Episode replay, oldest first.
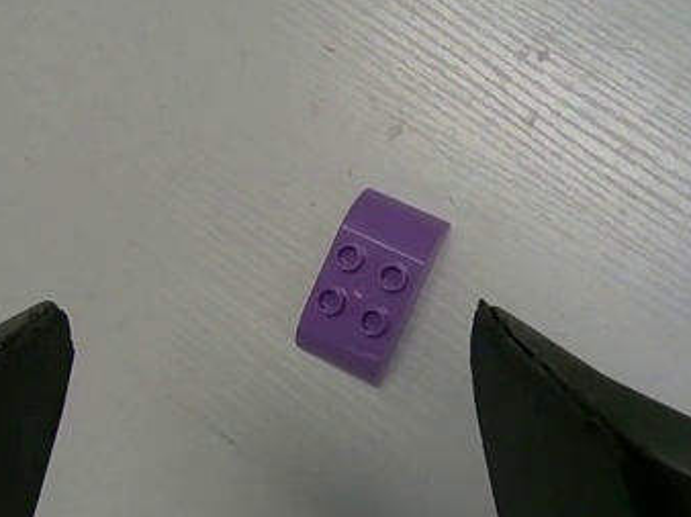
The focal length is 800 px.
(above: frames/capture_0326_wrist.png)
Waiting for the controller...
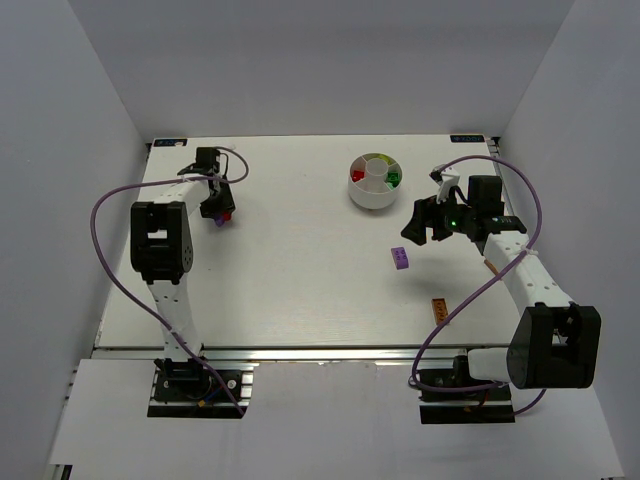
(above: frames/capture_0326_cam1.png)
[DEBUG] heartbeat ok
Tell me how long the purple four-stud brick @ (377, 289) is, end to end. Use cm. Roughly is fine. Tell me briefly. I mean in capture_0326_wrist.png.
6 cm.
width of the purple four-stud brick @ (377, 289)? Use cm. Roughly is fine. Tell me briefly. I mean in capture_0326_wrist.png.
The purple four-stud brick @ (377, 289): about 3 cm.
